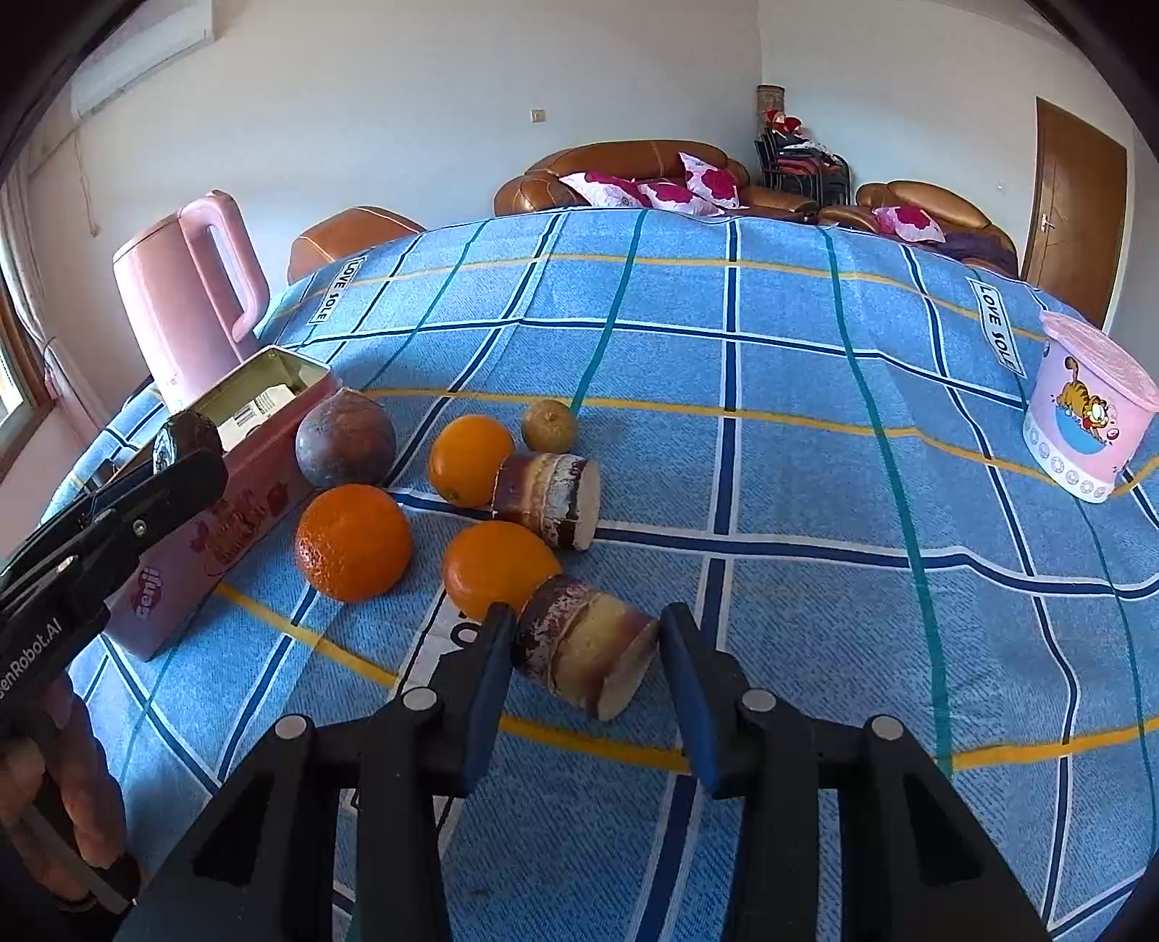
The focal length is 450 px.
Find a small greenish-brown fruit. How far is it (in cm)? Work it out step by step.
Position in the image: (549, 426)
Endpoints: (520, 423), (578, 428)
Size in pixels = √((578 − 520)² + (428 − 423)²) = 58 px
Physical size ≈ 2.5 cm
Depth = focal length × physical size / size in pixels = 450 × 2.5 / 58 = 19.4 cm
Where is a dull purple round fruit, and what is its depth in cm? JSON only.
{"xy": [346, 450], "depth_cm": 17.3}
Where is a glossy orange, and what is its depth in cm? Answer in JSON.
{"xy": [500, 569], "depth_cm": 12.6}
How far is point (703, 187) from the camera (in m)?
2.228
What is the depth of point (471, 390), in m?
0.247
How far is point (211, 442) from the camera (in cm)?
11.0
